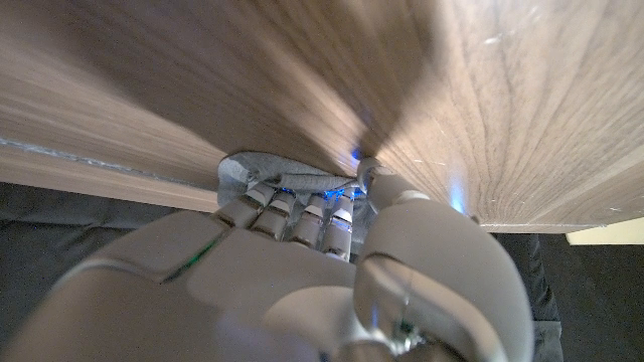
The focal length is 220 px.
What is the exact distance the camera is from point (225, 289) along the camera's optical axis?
59 mm

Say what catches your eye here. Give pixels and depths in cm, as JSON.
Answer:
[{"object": "shorts", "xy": [287, 173], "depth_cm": 12.9}]

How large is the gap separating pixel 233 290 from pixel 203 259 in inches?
0.50

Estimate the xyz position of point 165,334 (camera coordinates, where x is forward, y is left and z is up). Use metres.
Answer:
(0.047, 0.032, -0.029)

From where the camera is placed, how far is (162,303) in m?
0.052

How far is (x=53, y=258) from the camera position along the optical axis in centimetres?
36.4

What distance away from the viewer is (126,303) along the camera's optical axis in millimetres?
49

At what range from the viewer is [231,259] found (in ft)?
0.215

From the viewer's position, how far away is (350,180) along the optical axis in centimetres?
14.5

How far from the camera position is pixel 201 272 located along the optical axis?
6.0 cm

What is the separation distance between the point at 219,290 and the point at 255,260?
0.040 feet

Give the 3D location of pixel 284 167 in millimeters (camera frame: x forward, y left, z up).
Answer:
(129, 19, 10)

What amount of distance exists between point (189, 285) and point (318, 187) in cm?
8.9

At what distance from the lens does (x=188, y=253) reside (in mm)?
64

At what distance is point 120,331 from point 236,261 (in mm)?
27
